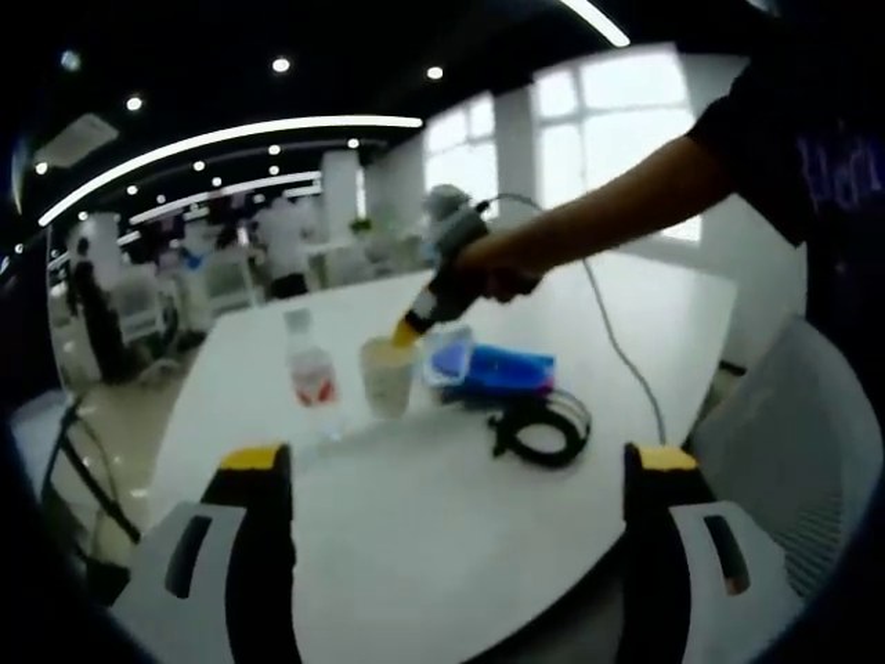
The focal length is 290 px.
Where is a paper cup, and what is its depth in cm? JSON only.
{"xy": [385, 363], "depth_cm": 32.4}
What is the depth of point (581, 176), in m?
2.398
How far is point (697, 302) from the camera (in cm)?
79.3
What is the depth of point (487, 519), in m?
0.231
